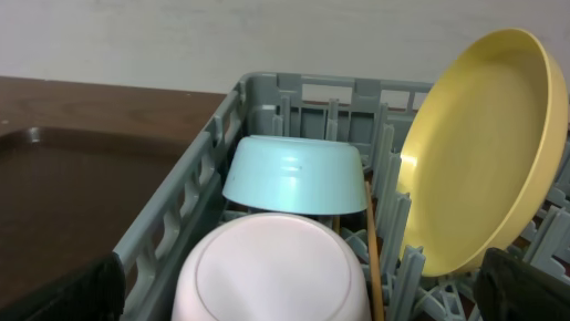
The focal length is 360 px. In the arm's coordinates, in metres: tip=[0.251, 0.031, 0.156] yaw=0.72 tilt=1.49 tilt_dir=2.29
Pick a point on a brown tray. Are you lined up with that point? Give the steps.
Brown tray: at (48, 190)
Spot straight below the gripper: below the picture
Gap right in the picture: about -0.266 m
Gap up in the picture: about 0.246 m
Picture right, in the arm's axes = (cos(yaw), sin(yaw)) = (cos(0.72), sin(0.72)) = (0.752, 0.659)
Picture up, in the arm's axes = (-sin(yaw), cos(yaw)) = (-0.659, 0.752)
Move = gap right * picture right + gap up * picture up = -0.266 * (0.752, 0.659) + 0.246 * (-0.659, 0.752) = (-0.362, 0.010) m
Target = tip + move = (0.251, 0.031) + (-0.362, 0.010) = (-0.111, 0.041) m
Length of the move = sqrt((-0.362)^2 + 0.010^2) = 0.362 m
Lined up (within 0.02 m)? 0.362 >= 0.02, so no
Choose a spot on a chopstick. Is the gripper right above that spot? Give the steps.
Chopstick: at (377, 298)
Spot straight below the gripper: below the picture
Gap right in the picture: about 0.062 m
Gap up in the picture: about 0.110 m
Picture right, in the arm's axes = (cos(yaw), sin(yaw)) = (cos(0.72), sin(0.72)) = (0.752, 0.659)
Picture up, in the arm's axes = (-sin(yaw), cos(yaw)) = (-0.659, 0.752)
Move = gap right * picture right + gap up * picture up = 0.062 * (0.752, 0.659) + 0.110 * (-0.659, 0.752) = (-0.026, 0.124) m
Target = tip + move = (0.251, 0.031) + (-0.026, 0.124) = (0.225, 0.155) m
Length of the move = sqrt((-0.026)^2 + 0.124^2) = 0.127 m
Lined up (within 0.02 m)? 0.127 >= 0.02, so no
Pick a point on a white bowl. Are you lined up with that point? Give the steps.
White bowl: at (271, 294)
Spot straight below the gripper: below the picture
Gap right in the picture: about -0.010 m
Gap up in the picture: about 0.052 m
Picture right, in the arm's axes = (cos(yaw), sin(yaw)) = (cos(0.72), sin(0.72)) = (0.752, 0.659)
Picture up, in the arm's axes = (-sin(yaw), cos(yaw)) = (-0.659, 0.752)
Move = gap right * picture right + gap up * picture up = -0.010 * (0.752, 0.659) + 0.052 * (-0.659, 0.752) = (-0.042, 0.033) m
Target = tip + move = (0.251, 0.031) + (-0.042, 0.033) = (0.209, 0.064) m
Length of the move = sqrt((-0.042)^2 + 0.033^2) = 0.053 m
Lined up (within 0.02 m)? 0.053 >= 0.02, so no
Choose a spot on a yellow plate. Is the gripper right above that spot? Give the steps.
Yellow plate: at (486, 140)
Spot straight below the gripper: below the picture
Gap right in the picture: about 0.142 m
Gap up in the picture: about 0.171 m
Picture right, in the arm's axes = (cos(yaw), sin(yaw)) = (cos(0.72), sin(0.72)) = (0.752, 0.659)
Picture up, in the arm's axes = (-sin(yaw), cos(yaw)) = (-0.659, 0.752)
Move = gap right * picture right + gap up * picture up = 0.142 * (0.752, 0.659) + 0.171 * (-0.659, 0.752) = (-0.006, 0.222) m
Target = tip + move = (0.251, 0.031) + (-0.006, 0.222) = (0.245, 0.253) m
Length of the move = sqrt((-0.006)^2 + 0.222^2) = 0.222 m
Lined up (within 0.02 m)? 0.222 >= 0.02, so no
